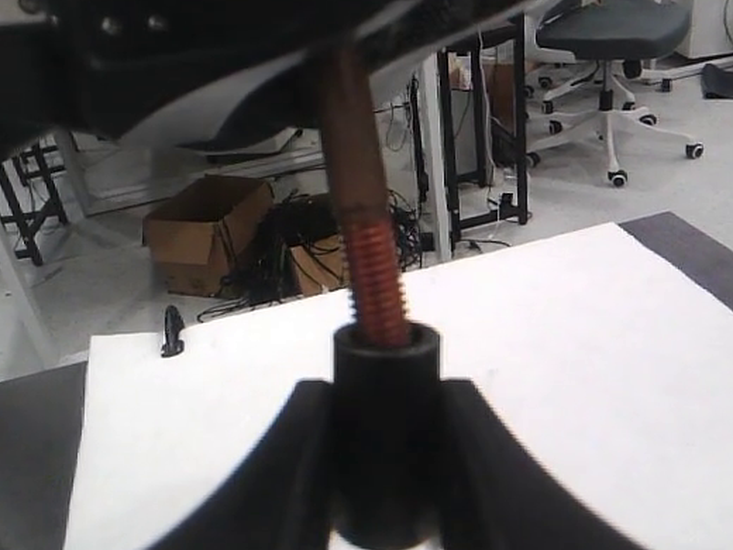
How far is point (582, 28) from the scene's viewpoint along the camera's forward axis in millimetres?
2361

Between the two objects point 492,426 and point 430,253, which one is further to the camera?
point 430,253

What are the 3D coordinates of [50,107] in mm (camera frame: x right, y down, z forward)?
(-61, -32, 135)

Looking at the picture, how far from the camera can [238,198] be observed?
7.392 feet

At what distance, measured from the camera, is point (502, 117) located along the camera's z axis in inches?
99.43

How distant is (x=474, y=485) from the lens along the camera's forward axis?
0.088 m

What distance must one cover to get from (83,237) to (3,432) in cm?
217.7

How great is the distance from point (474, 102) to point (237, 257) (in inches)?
38.52

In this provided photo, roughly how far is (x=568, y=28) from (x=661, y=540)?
224.6cm

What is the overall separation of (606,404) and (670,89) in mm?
2990

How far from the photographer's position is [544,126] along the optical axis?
2876mm

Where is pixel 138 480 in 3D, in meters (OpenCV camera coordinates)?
(-0.183, 0.164, 0.574)

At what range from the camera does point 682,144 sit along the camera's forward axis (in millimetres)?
2567

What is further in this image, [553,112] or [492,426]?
[553,112]

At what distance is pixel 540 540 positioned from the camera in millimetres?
73

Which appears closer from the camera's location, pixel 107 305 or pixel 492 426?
pixel 492 426

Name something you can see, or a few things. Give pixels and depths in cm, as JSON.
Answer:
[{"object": "bolt", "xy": [358, 186], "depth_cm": 10.4}, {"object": "sleeve", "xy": [384, 405], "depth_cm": 10.6}]

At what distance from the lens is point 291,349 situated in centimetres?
69.5
